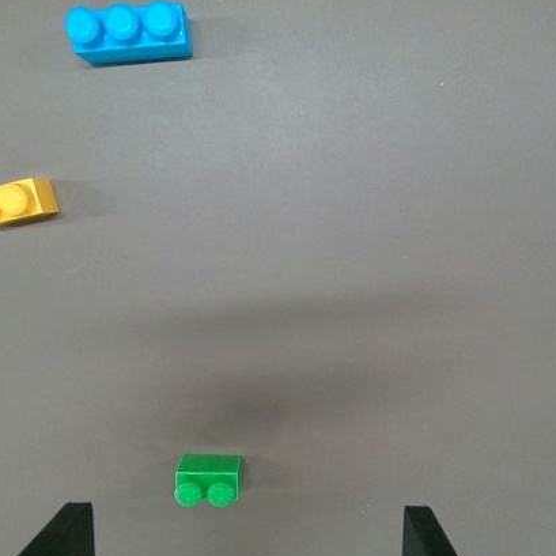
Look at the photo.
fingertips to the green brick near (203, 476) along approach axis = 14.1 in
distance, fingertips to the blue brick near (121, 33) = 16.0 in
hand lateral shift for the yellow block = Left: 8.5 in
L/R of the green brick near (203, 476) w.r.t. gripper = Left
TCP vertical move in camera frame for the yellow block = Up
the yellow block depth estimate = 18.1 in
